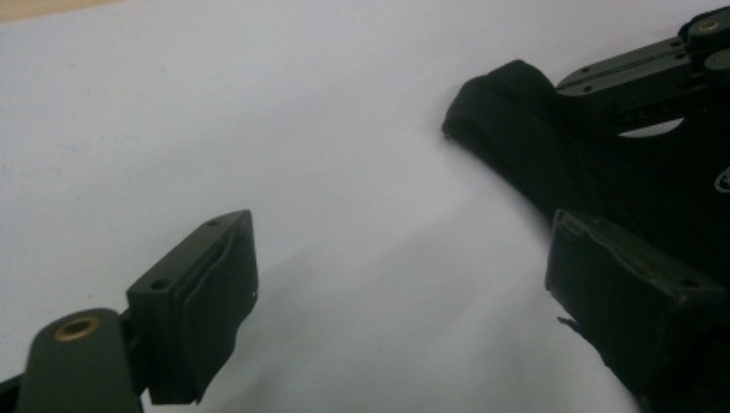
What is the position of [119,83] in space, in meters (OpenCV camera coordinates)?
(-0.101, -0.051, 0.153)

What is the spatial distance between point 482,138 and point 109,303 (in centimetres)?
13.8

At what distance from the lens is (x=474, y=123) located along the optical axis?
145mm

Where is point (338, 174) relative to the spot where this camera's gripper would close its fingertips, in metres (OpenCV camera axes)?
(-0.020, -0.019, 0.026)

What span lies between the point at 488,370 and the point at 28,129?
0.181m

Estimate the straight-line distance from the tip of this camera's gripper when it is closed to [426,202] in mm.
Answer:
27

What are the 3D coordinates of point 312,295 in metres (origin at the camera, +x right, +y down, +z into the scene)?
(-0.017, 0.027, 0.116)

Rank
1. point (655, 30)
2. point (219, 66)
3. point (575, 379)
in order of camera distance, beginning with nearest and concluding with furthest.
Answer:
point (575, 379) < point (219, 66) < point (655, 30)

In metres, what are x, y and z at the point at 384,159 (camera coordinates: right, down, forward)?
(0.007, -0.018, 0.144)

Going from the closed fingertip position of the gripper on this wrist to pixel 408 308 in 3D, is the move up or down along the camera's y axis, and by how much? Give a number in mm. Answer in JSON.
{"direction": "down", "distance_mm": 24}

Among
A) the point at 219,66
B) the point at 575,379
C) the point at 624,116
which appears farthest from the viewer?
the point at 219,66

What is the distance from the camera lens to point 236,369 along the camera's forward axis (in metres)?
0.104

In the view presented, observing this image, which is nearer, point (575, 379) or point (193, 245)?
point (193, 245)

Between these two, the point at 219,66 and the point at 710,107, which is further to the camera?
the point at 219,66

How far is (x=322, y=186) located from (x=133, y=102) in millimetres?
86

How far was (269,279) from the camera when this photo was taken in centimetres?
11.7

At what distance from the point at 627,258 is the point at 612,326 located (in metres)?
0.013

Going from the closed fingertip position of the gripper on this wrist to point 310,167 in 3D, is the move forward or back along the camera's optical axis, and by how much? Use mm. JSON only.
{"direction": "forward", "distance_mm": 26}

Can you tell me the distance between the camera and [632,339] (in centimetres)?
6.6

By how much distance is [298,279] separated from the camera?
4.65 inches

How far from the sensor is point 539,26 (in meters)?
0.197

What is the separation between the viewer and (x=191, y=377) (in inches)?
2.43

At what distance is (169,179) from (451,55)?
136 millimetres

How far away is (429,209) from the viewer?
0.135 m

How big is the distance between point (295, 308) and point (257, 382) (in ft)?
0.073

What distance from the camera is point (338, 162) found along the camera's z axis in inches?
5.58

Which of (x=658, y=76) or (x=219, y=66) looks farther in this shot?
(x=219, y=66)
